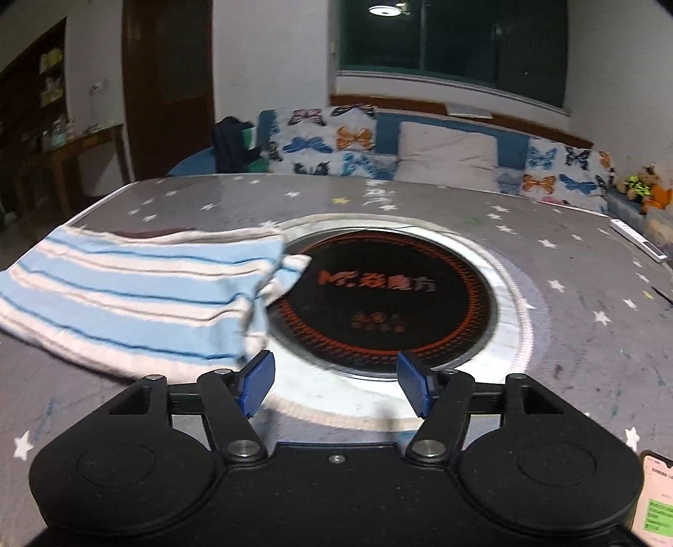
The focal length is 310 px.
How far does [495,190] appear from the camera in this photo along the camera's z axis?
4.852ft

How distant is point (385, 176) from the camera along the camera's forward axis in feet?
5.741

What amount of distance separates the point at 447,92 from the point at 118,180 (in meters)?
2.784

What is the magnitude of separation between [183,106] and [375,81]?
4.970 feet

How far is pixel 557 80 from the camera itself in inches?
72.21

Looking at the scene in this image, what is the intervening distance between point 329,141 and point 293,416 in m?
1.641

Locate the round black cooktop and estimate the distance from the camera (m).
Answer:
(391, 295), 0.288 m

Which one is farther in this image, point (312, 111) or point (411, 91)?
point (411, 91)

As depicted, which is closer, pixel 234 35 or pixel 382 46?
pixel 234 35

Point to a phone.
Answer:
[656, 497]

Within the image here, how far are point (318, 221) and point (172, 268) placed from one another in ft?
0.659

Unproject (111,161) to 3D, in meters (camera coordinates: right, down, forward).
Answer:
(-1.902, -0.999, 2.004)

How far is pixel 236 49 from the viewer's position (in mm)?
1566

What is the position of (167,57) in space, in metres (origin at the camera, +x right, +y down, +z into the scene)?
(-1.362, -1.792, 1.772)

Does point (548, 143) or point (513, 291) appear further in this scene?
point (548, 143)

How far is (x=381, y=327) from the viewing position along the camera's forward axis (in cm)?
25.0

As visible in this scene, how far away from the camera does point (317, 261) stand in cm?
33.4

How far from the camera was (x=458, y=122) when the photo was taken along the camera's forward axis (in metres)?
1.609

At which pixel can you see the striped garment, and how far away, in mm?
(139, 290), 255 mm

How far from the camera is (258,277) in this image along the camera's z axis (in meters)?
0.255
